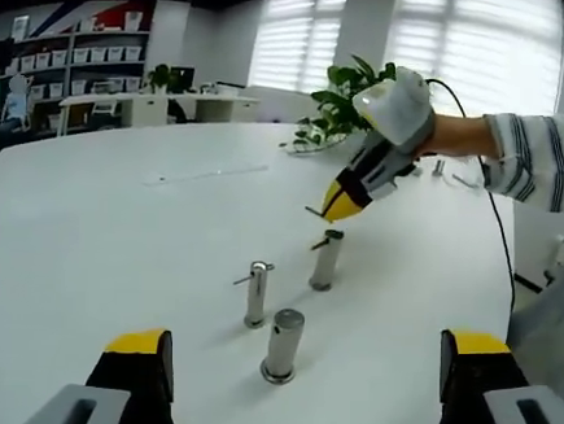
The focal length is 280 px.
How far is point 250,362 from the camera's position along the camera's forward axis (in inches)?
7.51

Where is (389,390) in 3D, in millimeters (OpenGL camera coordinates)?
(83, -143, -173)

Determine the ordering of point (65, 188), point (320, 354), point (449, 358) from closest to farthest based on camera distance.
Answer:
point (449, 358) → point (320, 354) → point (65, 188)

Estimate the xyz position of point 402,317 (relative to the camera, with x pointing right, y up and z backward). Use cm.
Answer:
(12.6, -11.1, -25.5)

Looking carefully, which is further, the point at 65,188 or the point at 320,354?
the point at 65,188

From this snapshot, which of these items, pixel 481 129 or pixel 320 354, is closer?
pixel 320 354

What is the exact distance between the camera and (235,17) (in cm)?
417.0

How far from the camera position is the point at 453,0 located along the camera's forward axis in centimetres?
160.4

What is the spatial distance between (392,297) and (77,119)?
5.247m

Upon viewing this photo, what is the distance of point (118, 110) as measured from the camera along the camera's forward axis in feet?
12.095

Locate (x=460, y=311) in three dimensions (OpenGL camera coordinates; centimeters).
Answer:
(21.3, -12.1, -26.4)

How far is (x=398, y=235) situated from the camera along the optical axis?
0.427 metres

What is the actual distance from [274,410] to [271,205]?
33.7 cm

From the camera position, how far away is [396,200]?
0.586 meters

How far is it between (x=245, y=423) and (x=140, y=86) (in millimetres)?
5525

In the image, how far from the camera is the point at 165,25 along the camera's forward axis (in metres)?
4.064

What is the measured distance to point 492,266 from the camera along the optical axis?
36.9cm

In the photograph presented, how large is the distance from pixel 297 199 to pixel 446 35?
2.511 metres

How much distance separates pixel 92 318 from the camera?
189 millimetres

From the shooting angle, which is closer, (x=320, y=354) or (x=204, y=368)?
(x=204, y=368)

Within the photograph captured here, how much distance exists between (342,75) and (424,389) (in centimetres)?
90.0

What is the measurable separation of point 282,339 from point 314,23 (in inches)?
147.90

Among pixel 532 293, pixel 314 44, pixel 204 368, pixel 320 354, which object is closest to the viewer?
pixel 204 368
